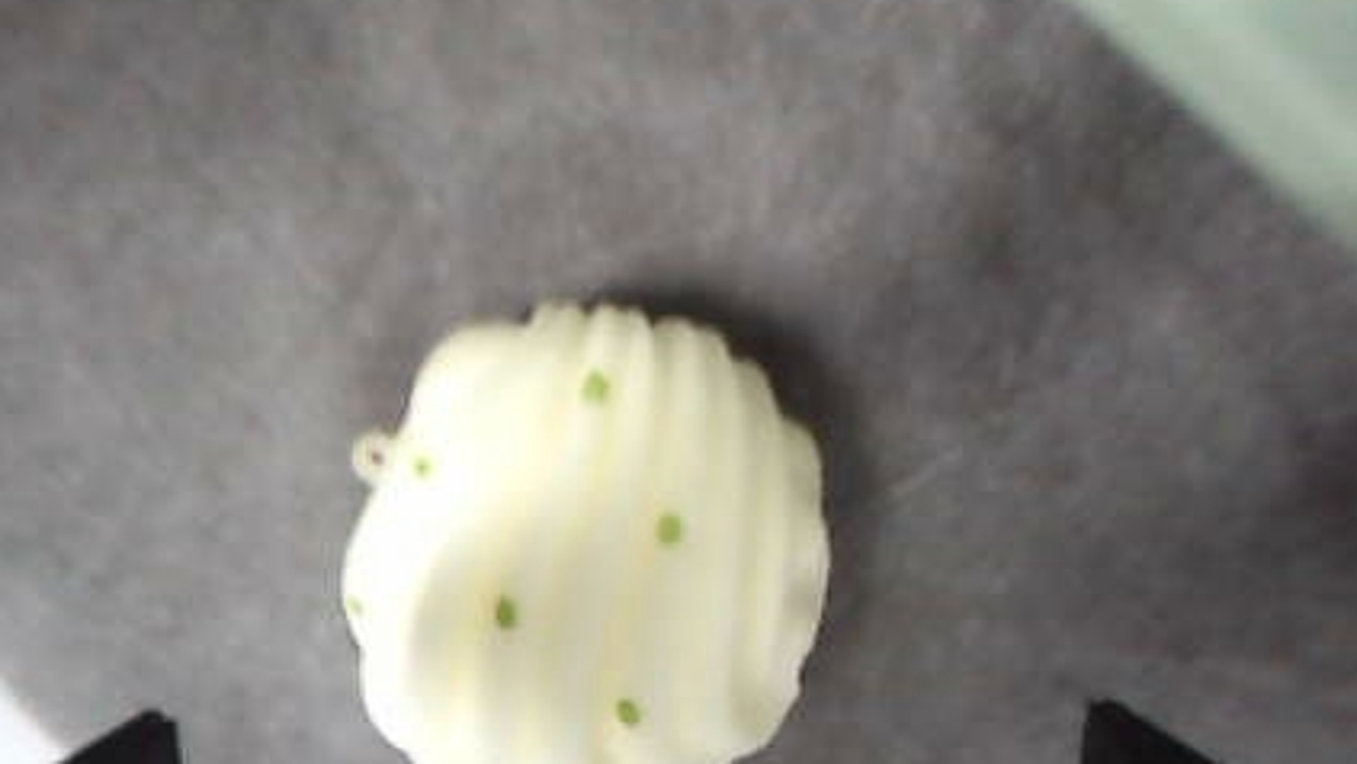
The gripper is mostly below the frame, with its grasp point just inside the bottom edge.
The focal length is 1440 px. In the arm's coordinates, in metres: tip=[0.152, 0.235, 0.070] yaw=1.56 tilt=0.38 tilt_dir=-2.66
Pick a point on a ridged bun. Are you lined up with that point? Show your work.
Ridged bun: at (588, 556)
Going straight down, the gripper lands at: (685, 686)
Offset right in the picture ~ -0.010 m
Offset up in the picture ~ 0.014 m
Picture right, in the arm's axes = (cos(yaw), sin(yaw)) = (cos(1.56), sin(1.56)) = (0.011, 1.000)
Picture up, in the arm's axes = (-sin(yaw), cos(yaw)) = (-1.000, 0.011)
Move = offset right * picture right + offset up * picture up = -0.010 * (0.011, 1.000) + 0.014 * (-1.000, 0.011) = (-0.014, -0.010) m
Goal = tip + move = (0.152, 0.235) + (-0.014, -0.010) = (0.138, 0.225) m
Length of the move = sqrt((-0.014)**2 + (-0.010)**2) = 0.017 m
Lined up (within 0.02 m)? 0.017 < 0.02, so yes
